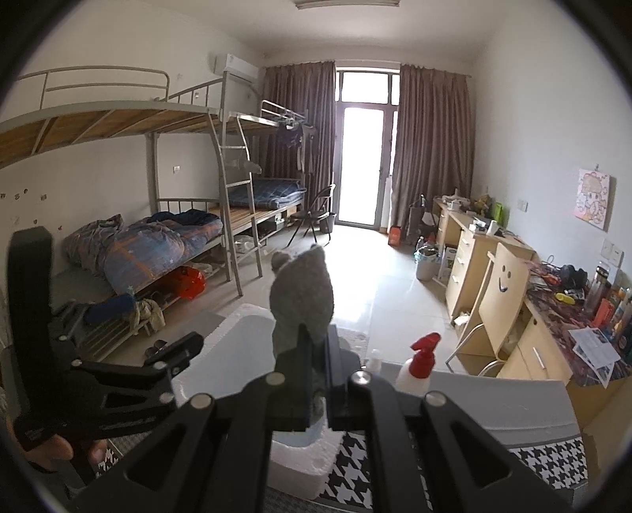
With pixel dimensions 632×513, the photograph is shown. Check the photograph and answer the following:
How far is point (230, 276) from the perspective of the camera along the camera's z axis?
2.120 m

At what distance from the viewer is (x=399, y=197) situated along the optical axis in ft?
10.637

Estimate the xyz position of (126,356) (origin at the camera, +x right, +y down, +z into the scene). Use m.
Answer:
(-1.222, 0.566, 1.125)

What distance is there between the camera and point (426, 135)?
9.082 ft

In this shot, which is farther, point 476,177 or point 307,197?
point 307,197

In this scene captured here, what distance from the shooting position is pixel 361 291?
210.9 cm

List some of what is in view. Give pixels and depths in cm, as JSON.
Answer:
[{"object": "grey sock", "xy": [302, 296], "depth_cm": 10.9}, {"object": "box", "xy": [300, 462], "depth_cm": 13.5}]

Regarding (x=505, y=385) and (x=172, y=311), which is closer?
(x=505, y=385)

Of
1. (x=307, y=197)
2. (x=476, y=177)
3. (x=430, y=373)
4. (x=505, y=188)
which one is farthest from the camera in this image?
(x=307, y=197)

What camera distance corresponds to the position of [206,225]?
1672 mm

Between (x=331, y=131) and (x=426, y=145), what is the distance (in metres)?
1.378

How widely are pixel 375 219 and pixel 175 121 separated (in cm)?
304.4

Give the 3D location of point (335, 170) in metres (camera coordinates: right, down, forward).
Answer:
(0.296, -1.506, 3.479)

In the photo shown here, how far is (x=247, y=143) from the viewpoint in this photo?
10.921ft

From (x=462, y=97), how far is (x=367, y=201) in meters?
2.309

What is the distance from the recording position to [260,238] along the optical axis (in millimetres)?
2781

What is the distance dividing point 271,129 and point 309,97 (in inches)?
44.09

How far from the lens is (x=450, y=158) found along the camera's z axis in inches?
110.11
